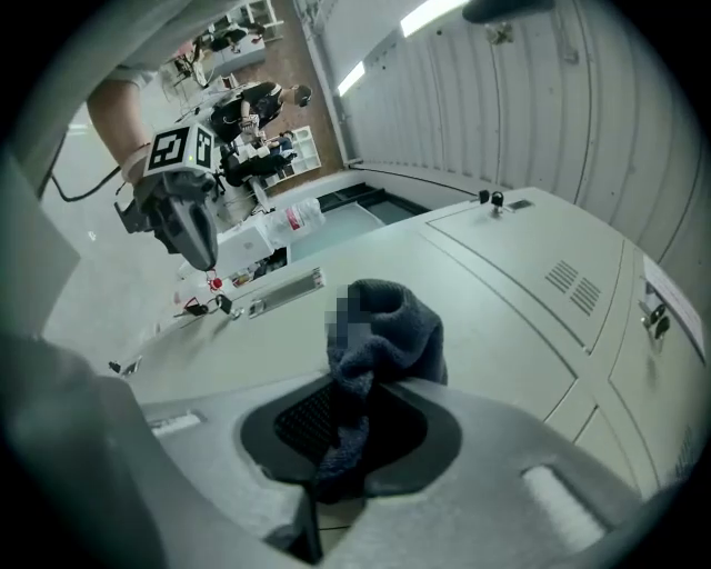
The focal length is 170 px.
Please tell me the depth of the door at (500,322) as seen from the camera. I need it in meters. 0.12 meters
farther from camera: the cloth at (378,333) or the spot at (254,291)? the spot at (254,291)
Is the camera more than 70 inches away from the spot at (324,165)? yes
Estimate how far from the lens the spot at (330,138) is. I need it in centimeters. 346 centimeters
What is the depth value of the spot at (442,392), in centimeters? 7 centimeters
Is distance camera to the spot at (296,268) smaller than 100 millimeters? no
